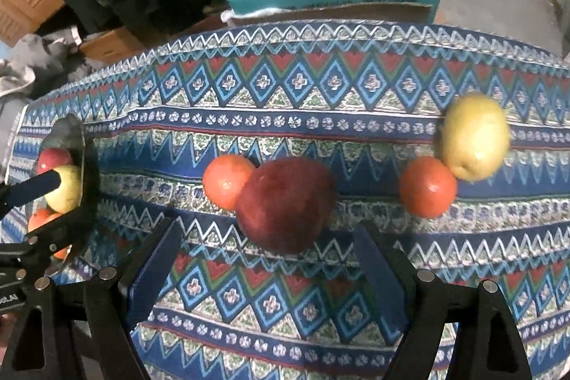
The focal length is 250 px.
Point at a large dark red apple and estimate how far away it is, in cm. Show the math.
Position in the image: (285, 204)
Edges: (268, 249), (302, 157)
Size in pixels = sqrt((302 - 268)^2 + (249 - 157)^2) = 98 px
Actual size: about 6.4 cm
Distance from the camera = focal length * actual size / size in pixels = 250 * 6.4 / 98 = 16.3 cm
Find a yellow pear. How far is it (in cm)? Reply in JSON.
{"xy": [476, 132], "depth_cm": 13.2}
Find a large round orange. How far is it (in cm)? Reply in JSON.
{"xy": [428, 186], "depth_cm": 15.3}
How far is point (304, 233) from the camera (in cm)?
15.2
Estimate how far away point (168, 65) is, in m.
0.276
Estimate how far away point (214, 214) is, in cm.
22.4
